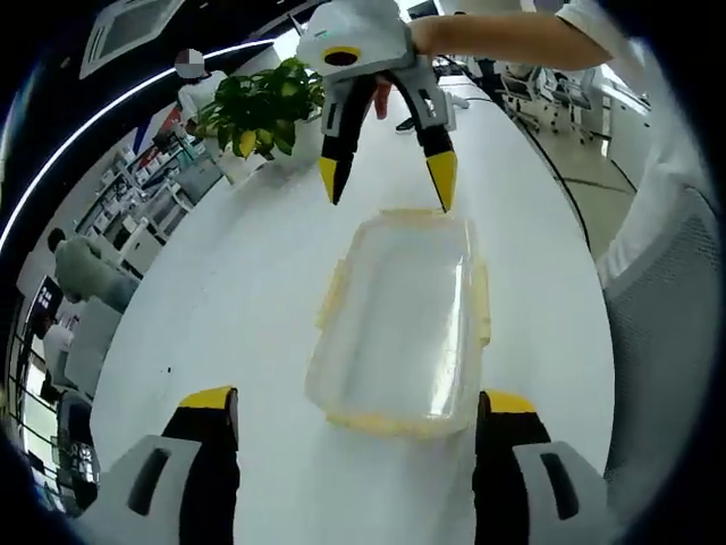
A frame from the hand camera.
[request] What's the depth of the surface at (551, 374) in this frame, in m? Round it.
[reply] 0.15 m
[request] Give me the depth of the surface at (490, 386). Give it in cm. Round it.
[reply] 16 cm
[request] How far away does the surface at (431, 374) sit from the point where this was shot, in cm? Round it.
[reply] 19 cm
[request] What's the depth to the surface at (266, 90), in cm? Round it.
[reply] 38 cm
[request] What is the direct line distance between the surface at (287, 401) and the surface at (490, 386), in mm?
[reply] 194 mm
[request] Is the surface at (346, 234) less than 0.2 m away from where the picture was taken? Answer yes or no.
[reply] no
